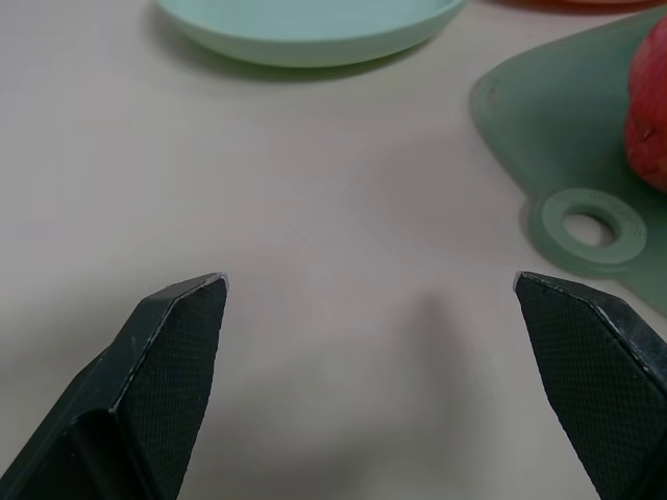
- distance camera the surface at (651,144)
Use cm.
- 13.6 cm
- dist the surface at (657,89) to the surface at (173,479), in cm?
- 17.0 cm
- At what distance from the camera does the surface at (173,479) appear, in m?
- 0.067 m
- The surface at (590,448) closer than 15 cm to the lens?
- Yep
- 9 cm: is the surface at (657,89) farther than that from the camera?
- Yep
